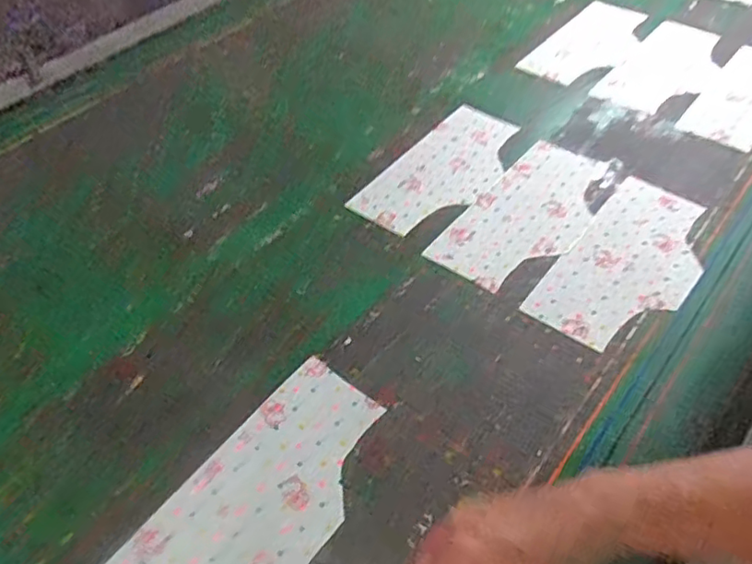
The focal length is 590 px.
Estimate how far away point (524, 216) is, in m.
0.825
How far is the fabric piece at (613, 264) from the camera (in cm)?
76.4
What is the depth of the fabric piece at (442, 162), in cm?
89.5
